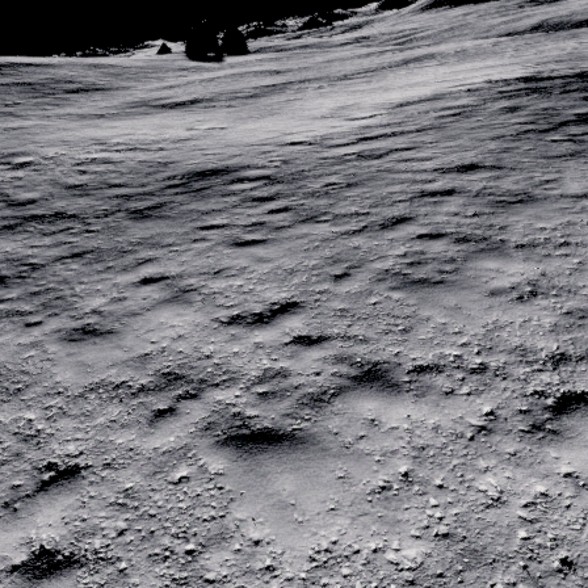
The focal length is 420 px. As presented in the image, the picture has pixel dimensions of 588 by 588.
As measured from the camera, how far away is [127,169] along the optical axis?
16972mm

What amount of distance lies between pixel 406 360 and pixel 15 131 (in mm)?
30372

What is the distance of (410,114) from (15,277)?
1732 cm

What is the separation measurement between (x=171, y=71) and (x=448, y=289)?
63.2m

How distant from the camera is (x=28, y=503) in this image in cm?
424

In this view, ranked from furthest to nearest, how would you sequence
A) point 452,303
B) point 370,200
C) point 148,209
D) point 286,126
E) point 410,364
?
1. point 286,126
2. point 148,209
3. point 370,200
4. point 452,303
5. point 410,364

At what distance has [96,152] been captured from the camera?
66.4 ft

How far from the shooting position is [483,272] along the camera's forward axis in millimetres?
7445

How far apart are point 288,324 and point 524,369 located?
10.9 feet

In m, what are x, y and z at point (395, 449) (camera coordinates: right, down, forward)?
(1.09, 1.69, 4.41)

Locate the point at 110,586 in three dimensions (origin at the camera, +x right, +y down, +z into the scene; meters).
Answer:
(-1.64, 2.61, 3.41)

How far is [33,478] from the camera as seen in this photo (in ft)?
14.9

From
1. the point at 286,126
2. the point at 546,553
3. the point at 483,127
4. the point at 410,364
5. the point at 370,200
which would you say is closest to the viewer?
the point at 546,553

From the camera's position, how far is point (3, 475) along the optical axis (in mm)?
4610

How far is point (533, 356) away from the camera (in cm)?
549

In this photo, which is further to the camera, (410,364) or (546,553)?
(410,364)

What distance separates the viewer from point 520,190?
34.6 ft

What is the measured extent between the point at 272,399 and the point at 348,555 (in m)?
2.16

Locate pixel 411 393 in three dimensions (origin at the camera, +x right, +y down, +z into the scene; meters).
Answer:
(1.44, 1.24, 5.12)

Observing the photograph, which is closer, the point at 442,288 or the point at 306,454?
the point at 306,454

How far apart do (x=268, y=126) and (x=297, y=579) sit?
2161 cm

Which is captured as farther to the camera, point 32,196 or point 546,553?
point 32,196

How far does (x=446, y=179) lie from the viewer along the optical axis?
11.8 m
